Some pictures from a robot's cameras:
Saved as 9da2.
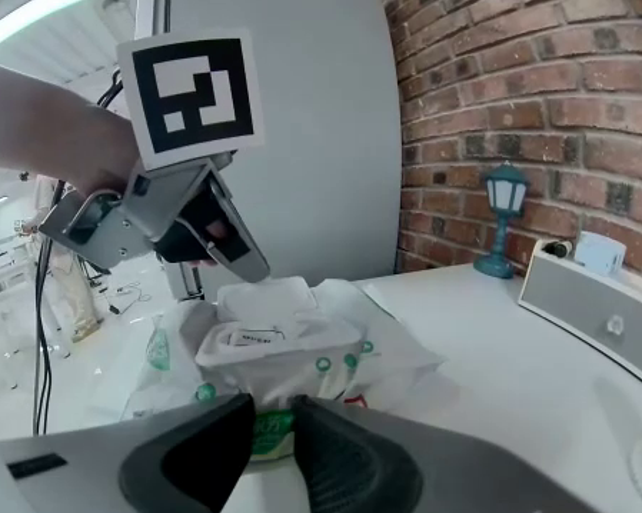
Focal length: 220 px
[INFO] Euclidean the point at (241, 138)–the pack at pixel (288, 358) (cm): 12.0
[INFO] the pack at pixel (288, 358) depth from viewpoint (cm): 11.2
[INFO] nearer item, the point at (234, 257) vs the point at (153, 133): point at (153, 133)
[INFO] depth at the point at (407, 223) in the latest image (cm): 62.1
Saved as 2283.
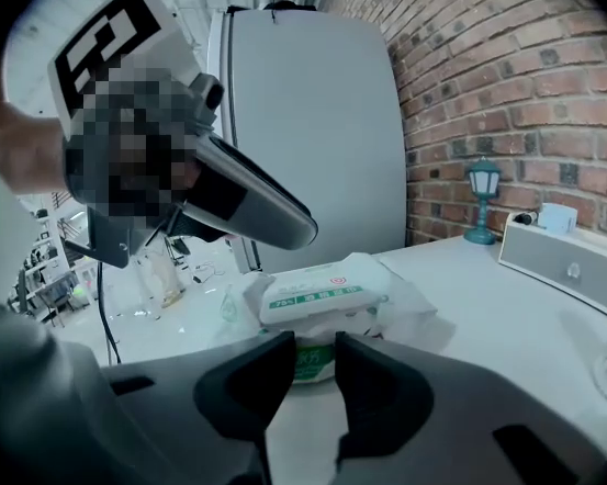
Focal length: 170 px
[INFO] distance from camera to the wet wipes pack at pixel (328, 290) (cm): 13.9
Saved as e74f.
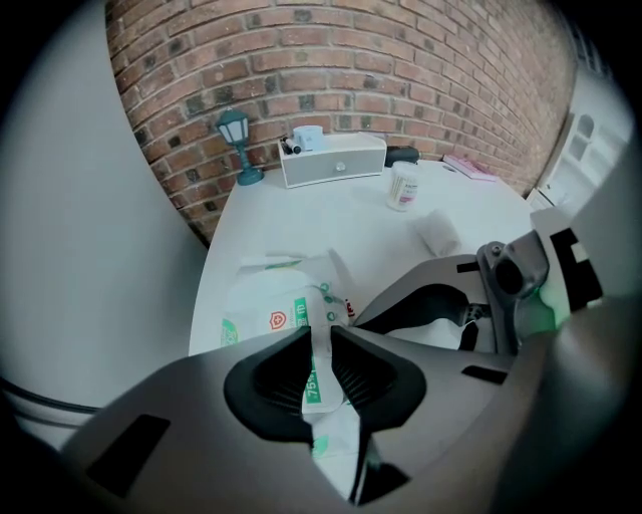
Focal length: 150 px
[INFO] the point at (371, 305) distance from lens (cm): 11.6
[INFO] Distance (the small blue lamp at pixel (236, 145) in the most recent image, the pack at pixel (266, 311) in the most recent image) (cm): 37.5
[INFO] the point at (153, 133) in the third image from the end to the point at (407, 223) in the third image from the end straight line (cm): 63.2
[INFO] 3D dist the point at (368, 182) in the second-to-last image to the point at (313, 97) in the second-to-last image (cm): 27.5
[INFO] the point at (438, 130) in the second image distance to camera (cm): 34.9
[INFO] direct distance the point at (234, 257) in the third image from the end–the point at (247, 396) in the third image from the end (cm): 10.0
